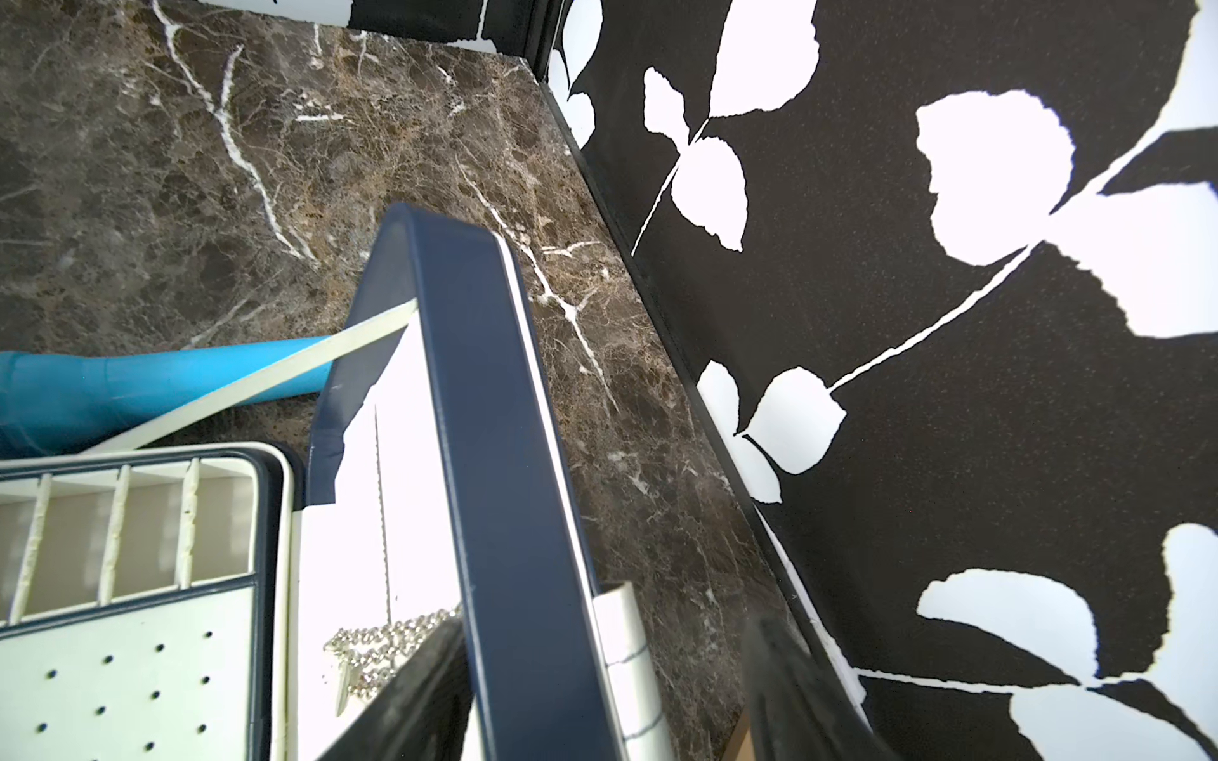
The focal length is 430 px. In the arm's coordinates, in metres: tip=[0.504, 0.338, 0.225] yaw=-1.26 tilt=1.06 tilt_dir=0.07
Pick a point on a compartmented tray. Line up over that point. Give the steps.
Compartmented tray: pixel (141, 540)
Spot straight below the gripper: (606, 634)
Gap right in the picture: about -0.148 m
Gap up in the picture: about 0.035 m
Picture right, in the arm's axes = (cos(yaw), sin(yaw)) = (cos(-1.26), sin(-1.26)) = (0.306, -0.952)
Picture up, in the arm's axes = (-sin(yaw), cos(yaw)) = (0.952, 0.306)
Move = gap right * picture right + gap up * picture up = -0.148 * (0.306, -0.952) + 0.035 * (0.952, 0.306) = (-0.012, 0.152) m
New position = tip + move = (0.504, 0.338) + (-0.012, 0.152) = (0.492, 0.490) m
Distance to move = sqrt((-0.012)^2 + 0.152^2) = 0.152 m
Lined up already (within 0.02 m)? 0.152 >= 0.02, so no
